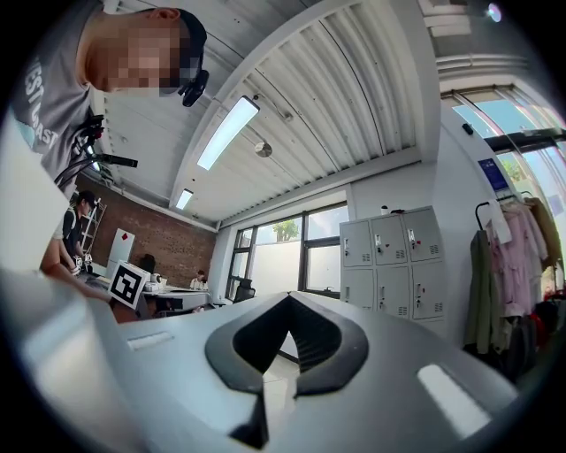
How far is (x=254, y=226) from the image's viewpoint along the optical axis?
12.910ft

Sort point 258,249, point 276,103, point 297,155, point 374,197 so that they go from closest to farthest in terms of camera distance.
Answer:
point 276,103
point 374,197
point 297,155
point 258,249

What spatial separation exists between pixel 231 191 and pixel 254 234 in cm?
144.0

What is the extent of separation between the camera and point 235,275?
385.8 cm

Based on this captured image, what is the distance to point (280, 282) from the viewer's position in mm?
2635

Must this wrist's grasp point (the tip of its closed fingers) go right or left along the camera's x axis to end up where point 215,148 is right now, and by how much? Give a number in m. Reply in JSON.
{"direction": "left", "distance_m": 0.805}

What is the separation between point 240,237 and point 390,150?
4.430 metres

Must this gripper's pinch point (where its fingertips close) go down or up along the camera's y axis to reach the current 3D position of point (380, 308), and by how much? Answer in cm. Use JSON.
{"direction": "down", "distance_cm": 60.8}

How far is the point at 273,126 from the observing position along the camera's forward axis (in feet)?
4.726

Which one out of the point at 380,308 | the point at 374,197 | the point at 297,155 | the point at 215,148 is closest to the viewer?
the point at 380,308

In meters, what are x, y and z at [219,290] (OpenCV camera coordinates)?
(-1.990, 2.053, 3.700)

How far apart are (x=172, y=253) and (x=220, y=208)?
2.475 metres

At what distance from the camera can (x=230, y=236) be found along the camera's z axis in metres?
4.309

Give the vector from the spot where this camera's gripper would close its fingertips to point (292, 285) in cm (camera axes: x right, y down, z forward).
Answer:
(17.3, 109.7, 230.3)

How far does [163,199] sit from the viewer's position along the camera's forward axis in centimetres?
351.8

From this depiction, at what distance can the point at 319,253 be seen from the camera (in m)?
2.241

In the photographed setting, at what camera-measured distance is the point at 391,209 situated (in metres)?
1.387

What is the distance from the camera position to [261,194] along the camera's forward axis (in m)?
2.891

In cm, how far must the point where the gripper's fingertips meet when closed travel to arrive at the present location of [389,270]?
120.7

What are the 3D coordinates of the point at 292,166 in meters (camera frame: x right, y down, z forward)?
(0.141, -0.940, 2.053)

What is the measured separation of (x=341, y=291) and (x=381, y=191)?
139.8 centimetres

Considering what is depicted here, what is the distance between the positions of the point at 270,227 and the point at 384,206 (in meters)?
2.748

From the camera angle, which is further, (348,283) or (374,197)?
(374,197)

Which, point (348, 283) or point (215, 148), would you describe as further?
point (215, 148)

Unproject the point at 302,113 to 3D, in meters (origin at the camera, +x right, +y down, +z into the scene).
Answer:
(0.219, -1.262, 1.251)

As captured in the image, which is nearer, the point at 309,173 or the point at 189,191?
the point at 309,173

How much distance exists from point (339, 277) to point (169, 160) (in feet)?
12.103
